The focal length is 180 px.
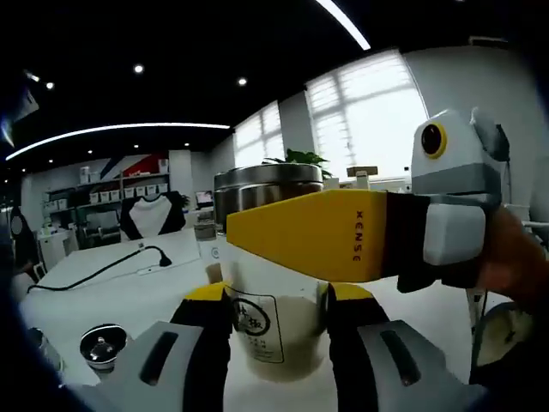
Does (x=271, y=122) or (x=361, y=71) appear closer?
(x=361, y=71)

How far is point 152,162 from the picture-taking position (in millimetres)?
4008

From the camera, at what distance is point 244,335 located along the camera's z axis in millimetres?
80

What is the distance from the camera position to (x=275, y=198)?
2.78 inches

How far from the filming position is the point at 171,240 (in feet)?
2.309

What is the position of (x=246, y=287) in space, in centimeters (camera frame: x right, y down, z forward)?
(-1.5, 3.8, 7.5)

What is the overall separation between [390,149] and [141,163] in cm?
557.1

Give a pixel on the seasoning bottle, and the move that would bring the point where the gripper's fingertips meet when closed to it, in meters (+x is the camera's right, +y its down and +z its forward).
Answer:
[268,322], offset (-0.003, 0.005, -0.052)

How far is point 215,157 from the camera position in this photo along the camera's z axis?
4989mm

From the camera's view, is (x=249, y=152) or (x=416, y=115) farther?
(x=249, y=152)

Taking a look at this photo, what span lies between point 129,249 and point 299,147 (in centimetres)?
269.2

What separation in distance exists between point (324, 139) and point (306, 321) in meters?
2.714

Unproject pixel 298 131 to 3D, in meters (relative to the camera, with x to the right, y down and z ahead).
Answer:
(0.307, -1.181, 2.765)

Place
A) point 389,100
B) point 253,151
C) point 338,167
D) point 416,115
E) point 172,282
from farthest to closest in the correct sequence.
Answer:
point 253,151, point 338,167, point 389,100, point 416,115, point 172,282

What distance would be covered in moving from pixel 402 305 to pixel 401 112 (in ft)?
7.685

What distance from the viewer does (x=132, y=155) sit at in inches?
144.63

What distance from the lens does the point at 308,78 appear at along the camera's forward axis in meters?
2.429

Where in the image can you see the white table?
(129, 300)

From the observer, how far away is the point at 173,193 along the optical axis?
102.3 cm
